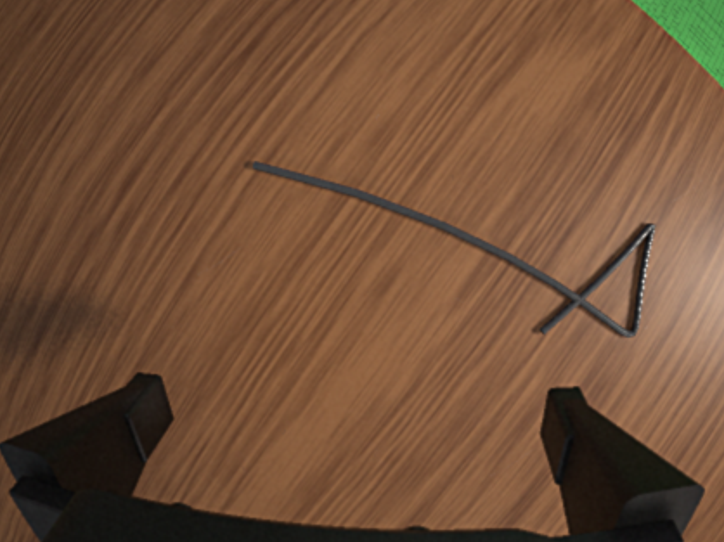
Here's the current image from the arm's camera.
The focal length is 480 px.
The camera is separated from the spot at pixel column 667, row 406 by 22.4 cm.
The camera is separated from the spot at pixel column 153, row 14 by 21.5 cm.
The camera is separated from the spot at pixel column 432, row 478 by 22.5 cm.
